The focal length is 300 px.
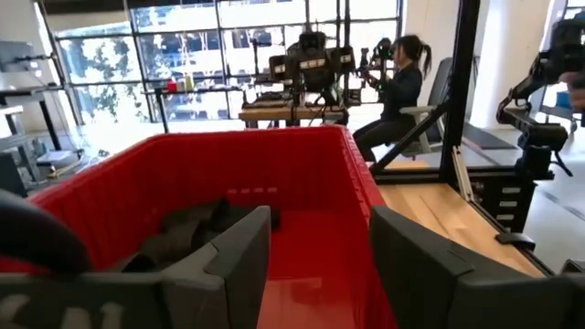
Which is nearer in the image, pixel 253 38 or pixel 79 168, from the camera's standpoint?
pixel 79 168

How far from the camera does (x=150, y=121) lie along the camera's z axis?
195.54 inches

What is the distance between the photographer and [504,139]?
3.511 metres

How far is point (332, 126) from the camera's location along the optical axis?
2.065 feet

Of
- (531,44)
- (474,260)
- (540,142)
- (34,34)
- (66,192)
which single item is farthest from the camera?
(34,34)

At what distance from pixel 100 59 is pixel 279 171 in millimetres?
5368

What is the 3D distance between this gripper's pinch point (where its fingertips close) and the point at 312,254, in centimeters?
46.4

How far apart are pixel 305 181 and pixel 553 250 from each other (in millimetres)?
2059

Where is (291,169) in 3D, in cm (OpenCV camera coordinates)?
(-0.7, 0.4, 66.0)

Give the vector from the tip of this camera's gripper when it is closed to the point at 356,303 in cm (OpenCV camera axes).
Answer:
(7.7, 17.4, 30.8)

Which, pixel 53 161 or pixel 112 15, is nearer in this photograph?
pixel 53 161

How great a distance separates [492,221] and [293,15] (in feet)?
15.179

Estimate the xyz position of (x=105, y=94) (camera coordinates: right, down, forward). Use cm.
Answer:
(-312.0, -120.7, 484.7)

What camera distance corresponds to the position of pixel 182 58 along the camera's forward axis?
4.747m

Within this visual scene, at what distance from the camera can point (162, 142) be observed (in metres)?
0.638

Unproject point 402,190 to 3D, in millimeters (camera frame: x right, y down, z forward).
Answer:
(294, 62, 804)

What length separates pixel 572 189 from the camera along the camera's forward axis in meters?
2.619

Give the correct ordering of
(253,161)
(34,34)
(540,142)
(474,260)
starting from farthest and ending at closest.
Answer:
1. (34,34)
2. (540,142)
3. (253,161)
4. (474,260)

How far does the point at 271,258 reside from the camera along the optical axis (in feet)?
1.791

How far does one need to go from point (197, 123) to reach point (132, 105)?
3.760 ft

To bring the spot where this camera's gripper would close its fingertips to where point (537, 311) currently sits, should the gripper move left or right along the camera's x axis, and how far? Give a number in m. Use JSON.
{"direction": "right", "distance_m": 0.024}

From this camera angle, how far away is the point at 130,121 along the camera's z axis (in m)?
4.979

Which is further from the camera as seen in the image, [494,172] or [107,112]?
[107,112]

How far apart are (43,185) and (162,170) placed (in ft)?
11.199

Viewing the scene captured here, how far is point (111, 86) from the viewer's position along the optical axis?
15.790ft

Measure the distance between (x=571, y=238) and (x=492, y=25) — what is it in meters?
2.865

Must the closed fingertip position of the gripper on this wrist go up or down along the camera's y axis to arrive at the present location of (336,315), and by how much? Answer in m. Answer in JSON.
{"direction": "down", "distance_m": 0.192}
